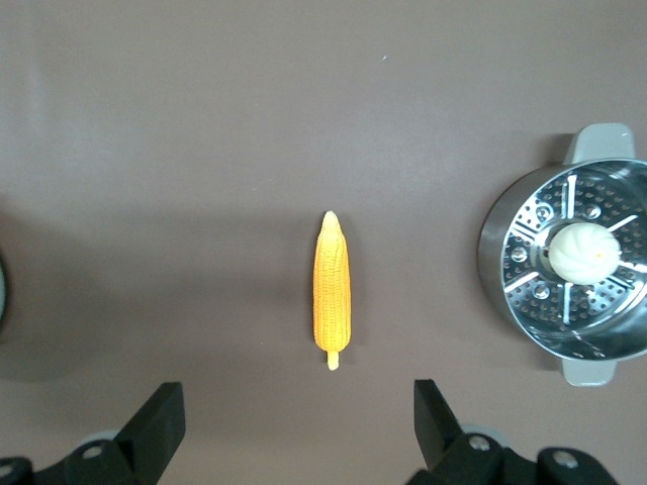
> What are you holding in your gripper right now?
You aren't holding anything; the gripper is empty.
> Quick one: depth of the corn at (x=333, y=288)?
19.0 in
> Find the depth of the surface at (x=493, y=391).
21.6 in
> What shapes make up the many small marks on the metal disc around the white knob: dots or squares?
Dots
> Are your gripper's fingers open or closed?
Open
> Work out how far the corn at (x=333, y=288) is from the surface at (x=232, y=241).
6.1 in
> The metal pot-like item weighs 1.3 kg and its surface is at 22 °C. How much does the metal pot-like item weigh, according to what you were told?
It weighs 1.3 kg.
